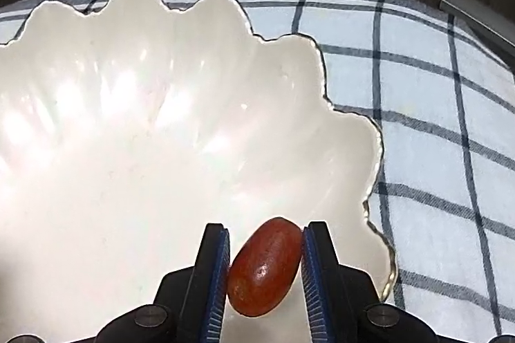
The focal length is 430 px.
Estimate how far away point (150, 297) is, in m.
0.196
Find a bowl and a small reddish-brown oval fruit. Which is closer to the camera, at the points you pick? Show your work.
Bowl: at (120, 141), depth ≈ 25.9 cm
Small reddish-brown oval fruit: at (263, 274), depth ≈ 10.9 cm
Depths: 10.9 < 25.9
Answer: small reddish-brown oval fruit
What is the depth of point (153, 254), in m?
0.212
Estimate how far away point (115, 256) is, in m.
0.212
